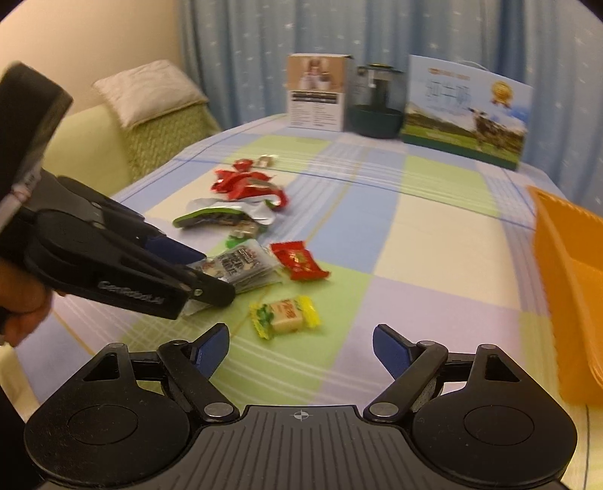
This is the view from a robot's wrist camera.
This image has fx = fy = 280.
- distance from camera to the spot at (x=195, y=119)?
- 44.4 inches.
- Which is more close to camera, the spot at (x=256, y=95) or the spot at (x=281, y=79)?
- The spot at (x=281, y=79).
- Compute the depth of the spot at (x=85, y=279) in camera coordinates.
- 3.6 inches.
- Depth to the spot at (x=418, y=305), please.
- 8.2 inches.
- How far does the spot at (x=348, y=335) lie from the point of view of this shot?
- 7.5 inches.
- How far is it from the spot at (x=348, y=335) over to the spot at (x=195, y=119)?
- 50.4 inches.
